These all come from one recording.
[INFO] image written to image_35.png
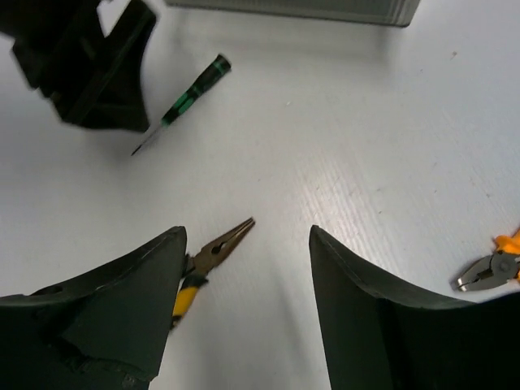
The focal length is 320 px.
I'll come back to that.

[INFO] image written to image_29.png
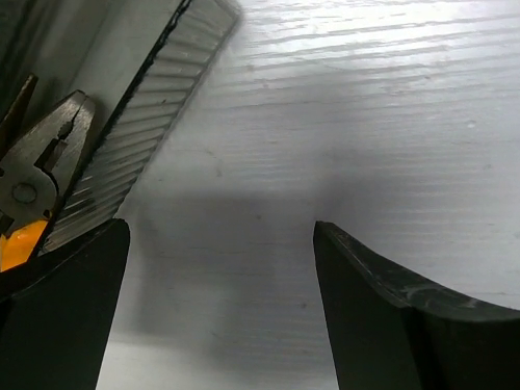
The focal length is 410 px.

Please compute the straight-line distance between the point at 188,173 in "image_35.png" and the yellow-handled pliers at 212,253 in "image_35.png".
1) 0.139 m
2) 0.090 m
2)
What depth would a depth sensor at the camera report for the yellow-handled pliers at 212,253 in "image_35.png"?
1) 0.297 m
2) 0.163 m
1)
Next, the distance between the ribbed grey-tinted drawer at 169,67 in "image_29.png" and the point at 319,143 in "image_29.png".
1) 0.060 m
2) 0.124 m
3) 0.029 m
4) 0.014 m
1)
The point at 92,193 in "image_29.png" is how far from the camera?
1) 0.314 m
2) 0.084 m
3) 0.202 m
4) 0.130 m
4)
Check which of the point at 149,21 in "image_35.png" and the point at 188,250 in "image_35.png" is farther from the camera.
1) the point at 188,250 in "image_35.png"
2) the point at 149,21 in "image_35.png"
1)
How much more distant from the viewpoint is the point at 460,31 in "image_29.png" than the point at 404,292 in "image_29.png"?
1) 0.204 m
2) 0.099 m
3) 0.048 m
3)
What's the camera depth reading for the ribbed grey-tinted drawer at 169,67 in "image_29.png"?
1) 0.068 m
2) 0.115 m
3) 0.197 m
2)
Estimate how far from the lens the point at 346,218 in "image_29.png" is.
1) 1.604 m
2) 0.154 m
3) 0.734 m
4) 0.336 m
2)
